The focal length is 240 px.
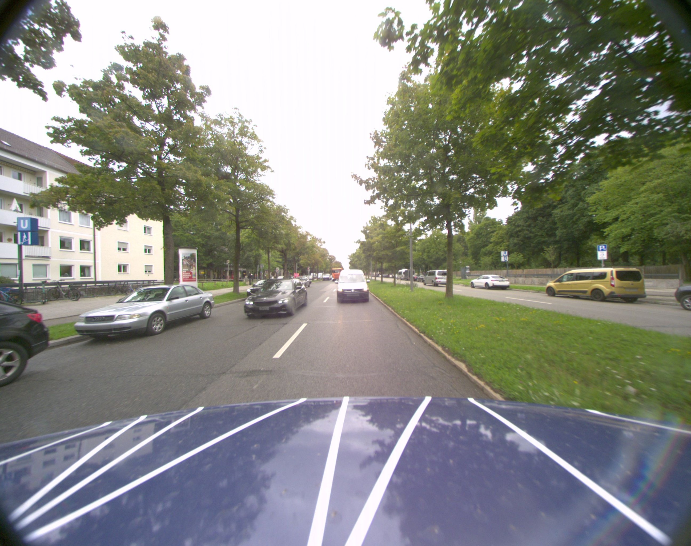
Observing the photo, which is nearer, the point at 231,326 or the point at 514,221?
the point at 231,326

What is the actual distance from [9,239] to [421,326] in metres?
36.6

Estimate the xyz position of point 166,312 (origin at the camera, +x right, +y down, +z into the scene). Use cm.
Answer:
(-548, 112, 737)

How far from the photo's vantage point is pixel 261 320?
928 centimetres

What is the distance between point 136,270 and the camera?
34.2 metres

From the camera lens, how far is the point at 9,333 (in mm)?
3842

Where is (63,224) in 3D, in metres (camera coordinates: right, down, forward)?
(-29.55, -5.37, 25.33)

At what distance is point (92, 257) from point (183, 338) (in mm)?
32850

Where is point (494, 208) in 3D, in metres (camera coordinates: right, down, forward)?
(5.63, -2.55, 9.22)

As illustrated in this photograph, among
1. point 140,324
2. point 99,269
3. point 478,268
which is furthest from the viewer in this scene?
point 478,268

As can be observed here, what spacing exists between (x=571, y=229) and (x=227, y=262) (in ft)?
197

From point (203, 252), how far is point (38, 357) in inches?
1904

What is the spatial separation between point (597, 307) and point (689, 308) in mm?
2657

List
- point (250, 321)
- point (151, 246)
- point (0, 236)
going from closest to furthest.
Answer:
1. point (250, 321)
2. point (0, 236)
3. point (151, 246)

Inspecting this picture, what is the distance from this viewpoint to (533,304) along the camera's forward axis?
484 inches

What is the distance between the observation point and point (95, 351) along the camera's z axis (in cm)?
605

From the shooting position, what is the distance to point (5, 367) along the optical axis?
3.79 m

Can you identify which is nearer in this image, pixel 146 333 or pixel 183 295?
pixel 146 333

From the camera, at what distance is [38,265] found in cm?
2328

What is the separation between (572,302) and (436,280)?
15.2 meters

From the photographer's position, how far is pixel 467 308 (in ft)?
28.9

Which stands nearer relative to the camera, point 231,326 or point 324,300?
point 231,326

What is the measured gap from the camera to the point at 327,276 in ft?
224
